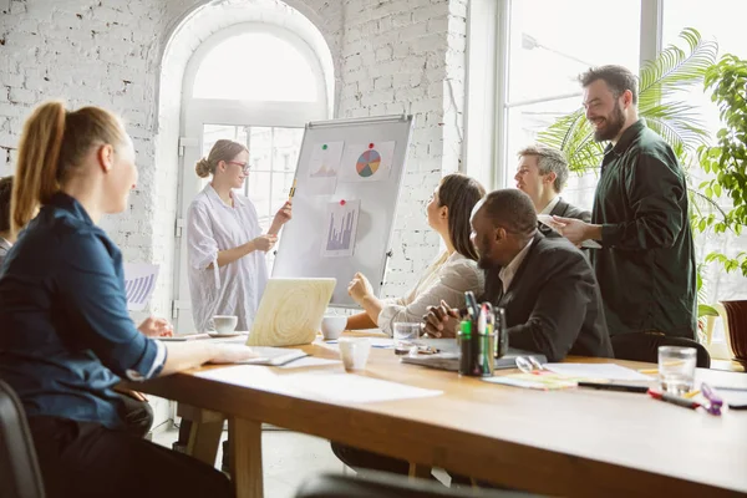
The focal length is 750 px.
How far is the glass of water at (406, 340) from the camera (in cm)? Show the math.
Opposite edges: (404, 322), (404, 354)
Physical span ~ 9.3 cm
Span in pixels = 354 - 322 = 32 px
Depth = focal length * physical span / span in pixels = 750 * 9.3 / 32 = 218.0 cm
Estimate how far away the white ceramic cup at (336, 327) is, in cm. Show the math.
Opposite edges: (321, 326), (346, 326)
Physical span ~ 8.4 cm
Span in pixels = 346 - 321 = 25 px
Depth = focal length * physical span / span in pixels = 750 * 8.4 / 25 = 252.0 cm
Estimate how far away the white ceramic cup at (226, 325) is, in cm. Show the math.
Opposite edges: (212, 323), (238, 323)
Physical span ~ 8.9 cm
Span in pixels = 238 - 212 = 26 px
Depth = focal length * physical span / span in pixels = 750 * 8.9 / 26 = 256.7 cm
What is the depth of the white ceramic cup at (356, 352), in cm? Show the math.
Opposite edges: (354, 338), (354, 371)
Physical span ~ 7.7 cm
Span in pixels = 371 - 338 = 33 px
Depth = focal length * physical span / span in pixels = 750 * 7.7 / 33 = 175.0 cm
